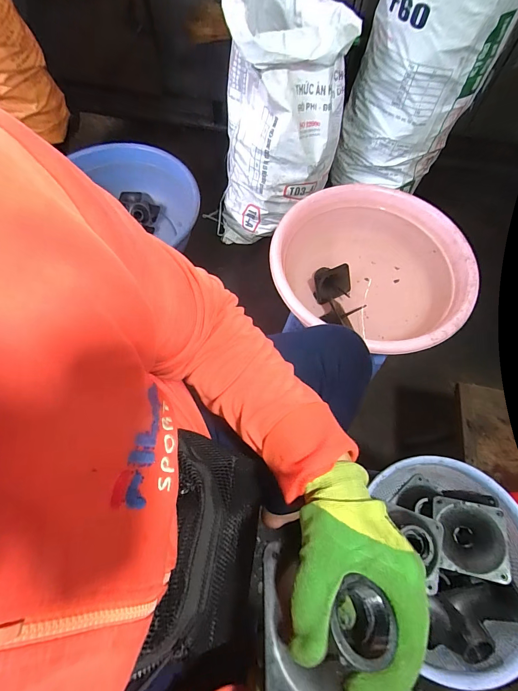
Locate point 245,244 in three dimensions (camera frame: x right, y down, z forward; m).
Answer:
(-0.059, -0.426, 1.413)

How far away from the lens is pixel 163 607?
0.873 ft

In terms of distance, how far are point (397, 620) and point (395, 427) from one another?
38.79 inches

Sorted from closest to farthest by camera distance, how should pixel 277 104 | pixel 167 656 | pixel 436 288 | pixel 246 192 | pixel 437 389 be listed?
pixel 167 656 → pixel 436 288 → pixel 277 104 → pixel 437 389 → pixel 246 192

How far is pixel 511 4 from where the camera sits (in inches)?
35.20

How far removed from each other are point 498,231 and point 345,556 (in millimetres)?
1936

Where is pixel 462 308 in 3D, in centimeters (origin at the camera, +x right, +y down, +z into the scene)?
(40.6, -7.3, 66.9)

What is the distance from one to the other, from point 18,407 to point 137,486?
88 mm

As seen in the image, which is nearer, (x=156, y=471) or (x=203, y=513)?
(x=156, y=471)

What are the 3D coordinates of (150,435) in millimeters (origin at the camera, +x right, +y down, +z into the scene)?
(-68, 56, 210)

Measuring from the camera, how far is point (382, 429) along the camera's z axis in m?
1.119

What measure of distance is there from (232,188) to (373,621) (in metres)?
1.318

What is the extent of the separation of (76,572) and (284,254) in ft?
2.292

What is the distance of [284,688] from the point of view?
20.0cm

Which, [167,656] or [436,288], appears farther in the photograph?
[436,288]

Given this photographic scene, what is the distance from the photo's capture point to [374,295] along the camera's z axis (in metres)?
0.799

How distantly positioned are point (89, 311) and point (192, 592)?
233 mm

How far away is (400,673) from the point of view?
0.192 meters

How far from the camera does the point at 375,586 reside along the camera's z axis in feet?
0.682

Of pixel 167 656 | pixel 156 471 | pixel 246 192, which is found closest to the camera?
pixel 156 471

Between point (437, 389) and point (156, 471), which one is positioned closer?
point (156, 471)

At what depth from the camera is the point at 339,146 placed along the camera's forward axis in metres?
1.300

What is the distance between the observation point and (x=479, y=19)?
0.891m
